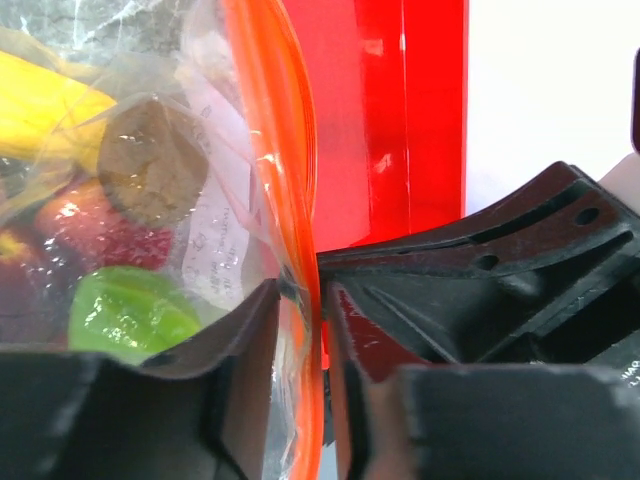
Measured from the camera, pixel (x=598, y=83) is 52 centimeters away.
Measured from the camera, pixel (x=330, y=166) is 42 centimeters away.
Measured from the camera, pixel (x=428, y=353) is 15 centimeters away.
